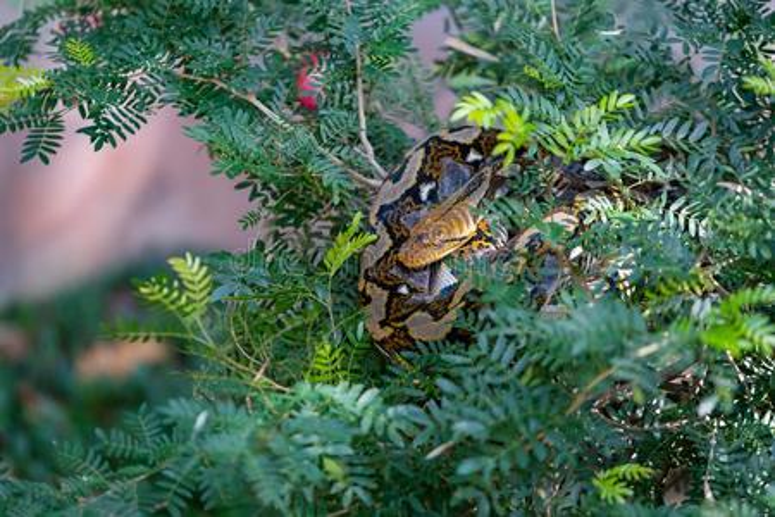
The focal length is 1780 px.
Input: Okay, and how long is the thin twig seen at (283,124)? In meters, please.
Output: 0.21
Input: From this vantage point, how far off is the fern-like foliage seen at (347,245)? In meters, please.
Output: 1.44
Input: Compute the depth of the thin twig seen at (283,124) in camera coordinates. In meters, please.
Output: 1.60
